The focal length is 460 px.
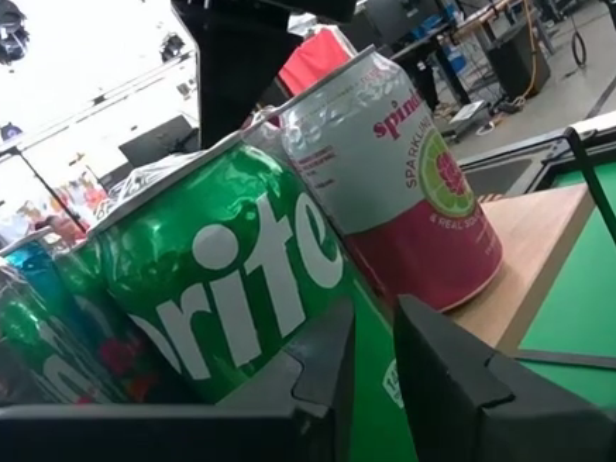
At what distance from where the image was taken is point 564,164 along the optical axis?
0.593 m

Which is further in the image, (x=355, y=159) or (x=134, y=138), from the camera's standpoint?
(x=134, y=138)

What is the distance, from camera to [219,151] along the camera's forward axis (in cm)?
12.4

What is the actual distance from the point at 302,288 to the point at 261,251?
1.5 cm

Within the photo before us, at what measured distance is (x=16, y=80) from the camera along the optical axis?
3758 mm

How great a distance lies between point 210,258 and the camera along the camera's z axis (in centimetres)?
11.4

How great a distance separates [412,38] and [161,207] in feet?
14.033

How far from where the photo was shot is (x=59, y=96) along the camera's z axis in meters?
3.937

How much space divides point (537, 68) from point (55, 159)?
421.5cm

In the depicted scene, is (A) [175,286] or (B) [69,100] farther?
(B) [69,100]

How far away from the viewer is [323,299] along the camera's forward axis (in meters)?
0.127

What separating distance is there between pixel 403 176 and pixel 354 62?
52 millimetres

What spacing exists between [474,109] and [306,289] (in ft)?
14.352

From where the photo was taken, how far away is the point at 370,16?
12.336 feet

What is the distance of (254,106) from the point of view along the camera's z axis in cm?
22.9

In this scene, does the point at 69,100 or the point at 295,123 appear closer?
the point at 295,123

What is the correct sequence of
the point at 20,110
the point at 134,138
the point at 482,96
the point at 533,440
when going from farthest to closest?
the point at 482,96
the point at 20,110
the point at 134,138
the point at 533,440

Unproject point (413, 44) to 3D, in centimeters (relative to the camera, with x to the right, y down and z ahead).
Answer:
(91.9, -162.0, 390.7)

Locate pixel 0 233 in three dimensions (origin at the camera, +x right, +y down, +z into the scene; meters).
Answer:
(-2.234, 0.015, 3.421)

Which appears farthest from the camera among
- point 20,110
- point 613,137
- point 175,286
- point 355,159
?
point 20,110

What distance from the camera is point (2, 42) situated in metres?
3.675

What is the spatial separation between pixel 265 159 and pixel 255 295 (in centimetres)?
3.9

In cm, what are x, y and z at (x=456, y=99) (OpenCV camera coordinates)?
(148.5, -132.1, 449.7)
